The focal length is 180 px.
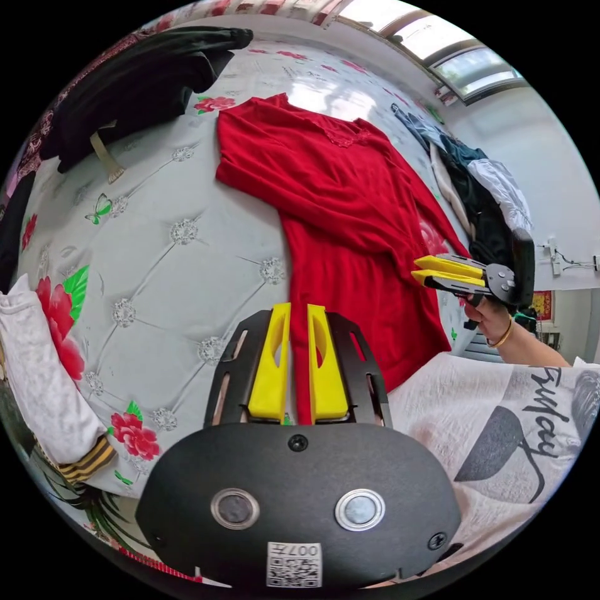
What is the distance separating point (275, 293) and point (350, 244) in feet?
0.471

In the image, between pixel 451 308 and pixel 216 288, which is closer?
pixel 216 288

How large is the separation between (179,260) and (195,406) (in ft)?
0.625

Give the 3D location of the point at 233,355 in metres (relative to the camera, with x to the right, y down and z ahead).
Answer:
(-0.033, 0.027, 0.080)

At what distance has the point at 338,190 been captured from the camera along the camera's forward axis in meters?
0.266

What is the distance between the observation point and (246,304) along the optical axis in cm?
21.7

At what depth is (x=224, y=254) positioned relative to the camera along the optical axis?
0.692 feet

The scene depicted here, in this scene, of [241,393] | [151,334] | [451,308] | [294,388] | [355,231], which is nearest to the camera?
[241,393]

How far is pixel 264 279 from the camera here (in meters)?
0.227

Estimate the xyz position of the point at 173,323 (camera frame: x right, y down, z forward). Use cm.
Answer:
(-15.6, 2.8, 18.3)

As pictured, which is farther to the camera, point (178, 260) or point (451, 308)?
point (451, 308)

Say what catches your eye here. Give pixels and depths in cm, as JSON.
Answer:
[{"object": "bed", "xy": [161, 250], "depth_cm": 18.1}]

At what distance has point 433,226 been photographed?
388 mm

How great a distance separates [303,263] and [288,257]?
22mm

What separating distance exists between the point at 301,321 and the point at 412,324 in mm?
239

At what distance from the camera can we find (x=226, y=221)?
8.39 inches

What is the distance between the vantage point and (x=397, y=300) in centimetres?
30.0

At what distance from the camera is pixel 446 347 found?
31.1cm
